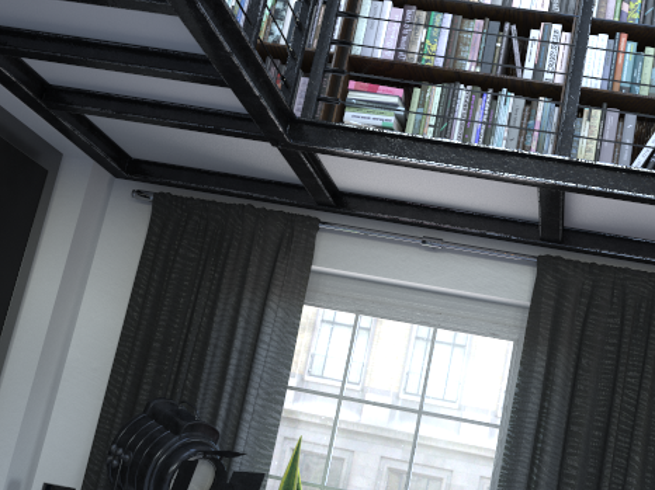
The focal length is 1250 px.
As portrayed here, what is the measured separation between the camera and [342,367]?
197 inches

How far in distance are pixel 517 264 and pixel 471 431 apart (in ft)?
2.18

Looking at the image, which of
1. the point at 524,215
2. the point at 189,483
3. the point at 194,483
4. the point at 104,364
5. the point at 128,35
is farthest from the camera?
the point at 104,364

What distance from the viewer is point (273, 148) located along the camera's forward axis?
14.7ft

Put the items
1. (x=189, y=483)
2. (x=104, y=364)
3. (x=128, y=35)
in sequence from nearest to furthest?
(x=128, y=35) → (x=189, y=483) → (x=104, y=364)

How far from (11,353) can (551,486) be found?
6.75 feet

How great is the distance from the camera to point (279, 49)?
4920mm

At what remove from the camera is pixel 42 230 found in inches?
193

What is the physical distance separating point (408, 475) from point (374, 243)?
35.1 inches

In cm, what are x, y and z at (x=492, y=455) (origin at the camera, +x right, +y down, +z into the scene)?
(63, 80, 482)

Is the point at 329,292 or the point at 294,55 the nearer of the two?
the point at 294,55

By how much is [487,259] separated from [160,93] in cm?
149

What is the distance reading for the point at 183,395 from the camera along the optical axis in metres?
4.79

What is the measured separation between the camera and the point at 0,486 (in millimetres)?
4712

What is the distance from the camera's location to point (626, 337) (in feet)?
15.0

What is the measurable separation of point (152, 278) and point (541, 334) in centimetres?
151

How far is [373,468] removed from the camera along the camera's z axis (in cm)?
489

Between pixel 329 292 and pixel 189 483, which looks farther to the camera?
pixel 329 292

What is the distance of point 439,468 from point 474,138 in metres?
1.27

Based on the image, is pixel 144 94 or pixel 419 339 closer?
pixel 144 94

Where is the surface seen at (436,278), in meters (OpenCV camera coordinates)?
(0.42, 0.13, 4.86)

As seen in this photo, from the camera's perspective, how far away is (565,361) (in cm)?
460

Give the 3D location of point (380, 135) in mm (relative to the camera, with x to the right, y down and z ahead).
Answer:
(172, -357, 4047)
